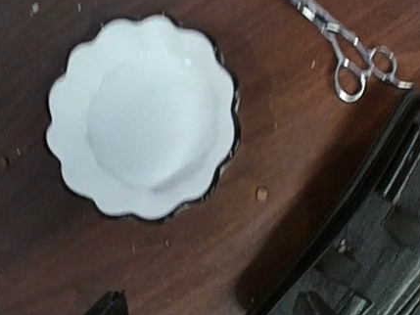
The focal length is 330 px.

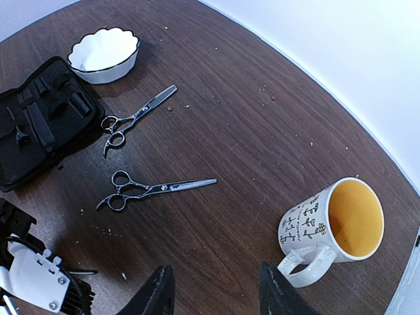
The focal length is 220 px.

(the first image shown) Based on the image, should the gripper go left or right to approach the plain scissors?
Right.
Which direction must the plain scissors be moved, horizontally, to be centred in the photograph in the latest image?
Right.
